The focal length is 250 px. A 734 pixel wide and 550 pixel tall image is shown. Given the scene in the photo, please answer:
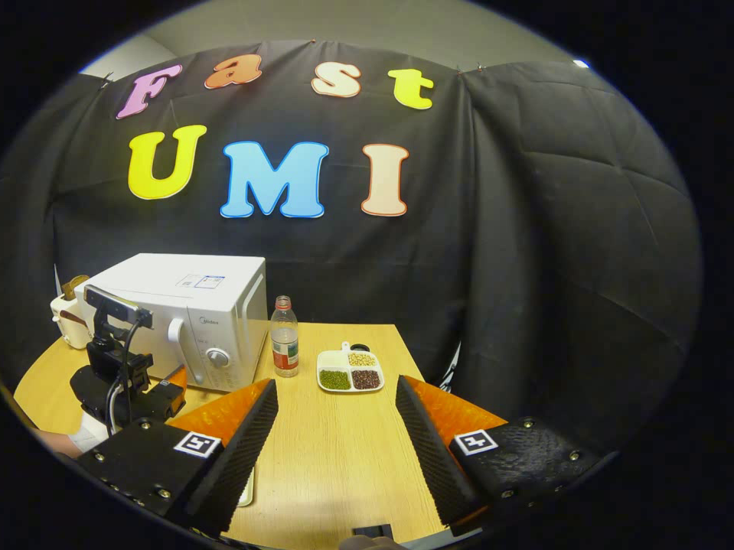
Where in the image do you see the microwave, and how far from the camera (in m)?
(189, 318), 0.316 m

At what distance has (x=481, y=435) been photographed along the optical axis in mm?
66

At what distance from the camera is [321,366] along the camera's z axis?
1.773ft

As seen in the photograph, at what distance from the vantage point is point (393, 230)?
847mm

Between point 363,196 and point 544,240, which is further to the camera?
point 363,196

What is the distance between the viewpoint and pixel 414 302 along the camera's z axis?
0.929 metres

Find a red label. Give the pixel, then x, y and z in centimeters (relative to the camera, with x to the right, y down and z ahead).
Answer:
(285, 359), at (-17.4, 21.0, 48.4)

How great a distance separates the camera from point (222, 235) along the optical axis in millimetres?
714

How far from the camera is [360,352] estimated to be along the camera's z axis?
24.39 inches

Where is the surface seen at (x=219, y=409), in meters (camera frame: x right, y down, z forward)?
(-0.069, 0.075, 0.086)

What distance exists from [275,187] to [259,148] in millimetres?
172

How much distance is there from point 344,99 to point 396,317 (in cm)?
95.7

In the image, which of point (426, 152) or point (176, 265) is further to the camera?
point (426, 152)

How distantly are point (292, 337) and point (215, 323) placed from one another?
18.9 cm

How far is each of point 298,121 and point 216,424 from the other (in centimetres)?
91.1

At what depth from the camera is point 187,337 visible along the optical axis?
1.071 ft

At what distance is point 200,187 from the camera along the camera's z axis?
0.638m

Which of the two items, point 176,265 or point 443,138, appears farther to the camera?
point 443,138

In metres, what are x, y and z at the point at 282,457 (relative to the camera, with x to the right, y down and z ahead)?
(-0.127, 0.346, 0.284)
